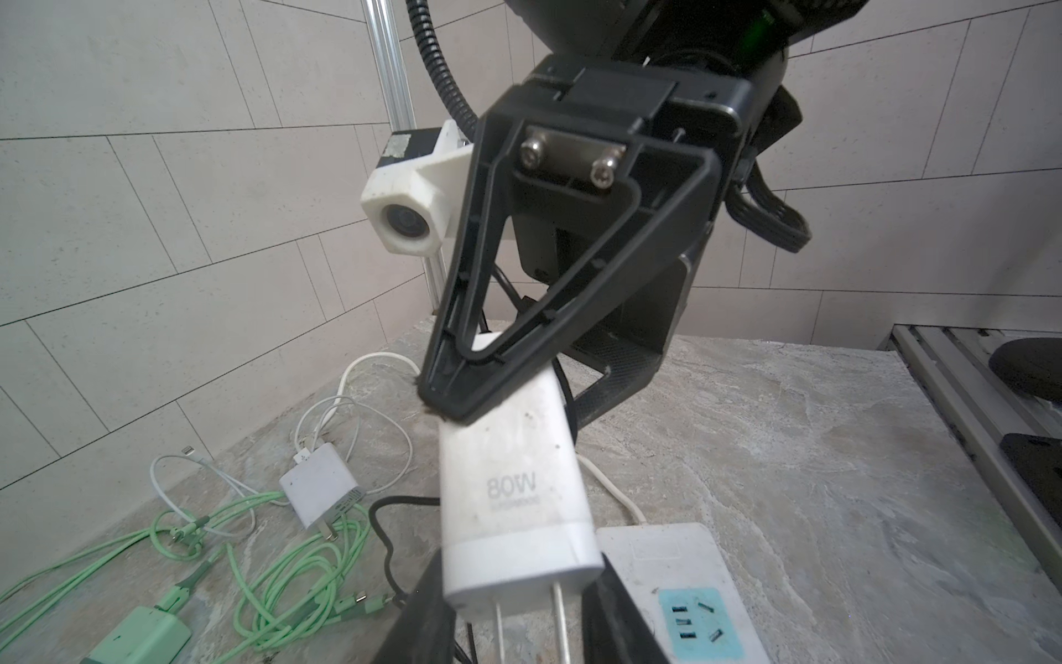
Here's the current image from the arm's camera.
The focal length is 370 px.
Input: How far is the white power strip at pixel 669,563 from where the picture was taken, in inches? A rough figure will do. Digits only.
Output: 9
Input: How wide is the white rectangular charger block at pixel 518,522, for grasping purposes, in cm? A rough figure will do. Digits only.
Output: 3
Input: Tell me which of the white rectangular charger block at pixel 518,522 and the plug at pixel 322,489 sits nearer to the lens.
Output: white rectangular charger block
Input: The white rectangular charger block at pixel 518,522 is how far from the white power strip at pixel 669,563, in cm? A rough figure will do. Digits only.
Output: 21
